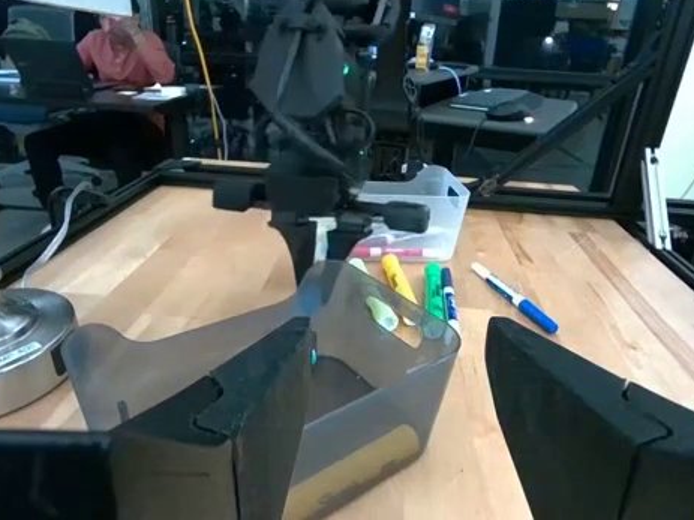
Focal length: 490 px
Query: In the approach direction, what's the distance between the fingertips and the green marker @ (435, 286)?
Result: 13.9 inches.
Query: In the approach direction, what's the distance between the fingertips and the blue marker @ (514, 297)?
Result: 13.4 inches.
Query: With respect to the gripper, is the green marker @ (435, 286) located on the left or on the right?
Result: Right.
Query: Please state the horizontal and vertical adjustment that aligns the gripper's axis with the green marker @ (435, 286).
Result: Right 3.0 inches / down 5.6 inches.
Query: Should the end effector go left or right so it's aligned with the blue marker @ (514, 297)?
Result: Right.
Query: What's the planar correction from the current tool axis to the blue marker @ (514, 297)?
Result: Right 6.1 inches / down 5.8 inches.
